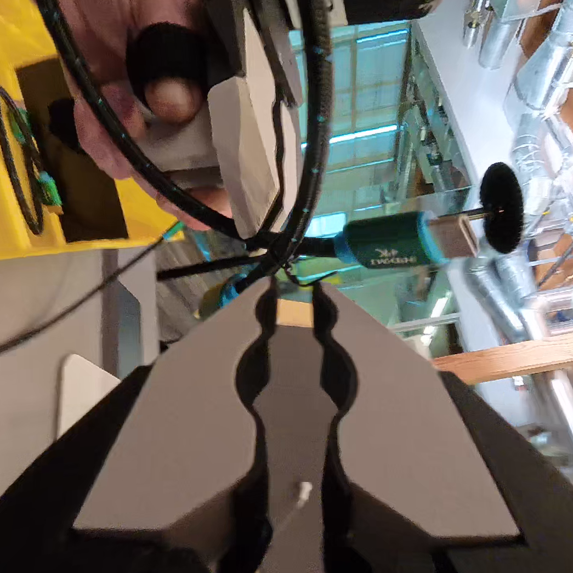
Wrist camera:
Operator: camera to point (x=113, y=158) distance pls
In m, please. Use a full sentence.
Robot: The camera is separated from point (x=113, y=158) by 0.219 m.
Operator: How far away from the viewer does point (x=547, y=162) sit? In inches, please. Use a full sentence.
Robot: Point (x=547, y=162) has a depth from the camera of 126.9 in.
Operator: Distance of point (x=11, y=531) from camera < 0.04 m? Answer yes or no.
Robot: no
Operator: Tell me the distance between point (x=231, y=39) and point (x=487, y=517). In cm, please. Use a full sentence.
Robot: The actual distance between point (x=231, y=39) and point (x=487, y=517) is close to 16.5 cm.
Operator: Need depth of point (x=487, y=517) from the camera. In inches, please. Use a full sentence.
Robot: The camera is separated from point (x=487, y=517) by 2.4 in.
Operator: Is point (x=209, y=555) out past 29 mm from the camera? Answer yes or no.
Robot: yes
